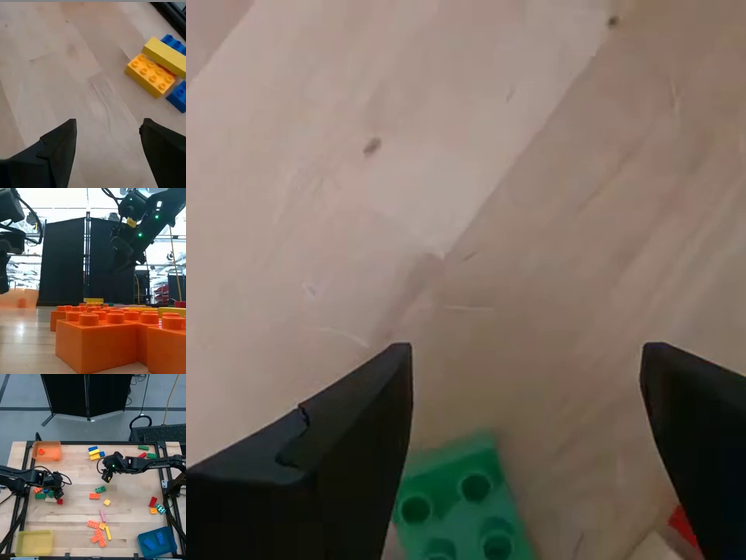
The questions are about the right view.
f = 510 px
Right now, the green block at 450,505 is 5 cm from the gripper tips.
